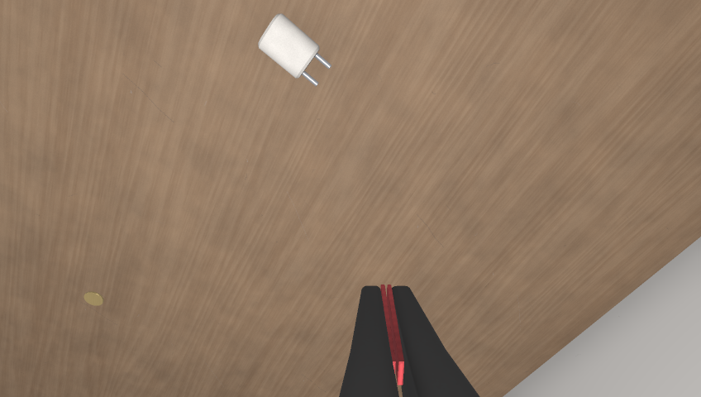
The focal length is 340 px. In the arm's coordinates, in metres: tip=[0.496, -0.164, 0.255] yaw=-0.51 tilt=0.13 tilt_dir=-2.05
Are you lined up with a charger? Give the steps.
Charger: at (290, 47)
Where the gripper would land: (364, 107)
Gap right in the picture ≈ -0.063 m
Gap up in the picture ≈ 0.054 m
Picture right, in the arm's axes = (cos(yaw), sin(yaw)) = (cos(-0.51), sin(-0.51)) = (0.873, -0.488)
Picture up, in the arm's axes = (-sin(yaw), cos(yaw)) = (0.488, 0.873)
Move = gap right * picture right + gap up * picture up = -0.063 * (0.873, -0.488) + 0.054 * (0.488, 0.873) = (-0.029, 0.078) m
Target = tip + move = (0.496, -0.164) + (-0.029, 0.078) = (0.467, -0.086) m
Length of the move = sqrt((-0.029)^2 + 0.078^2) = 0.083 m
Lined up (within 0.02 m)? 0.083 >= 0.02, so no
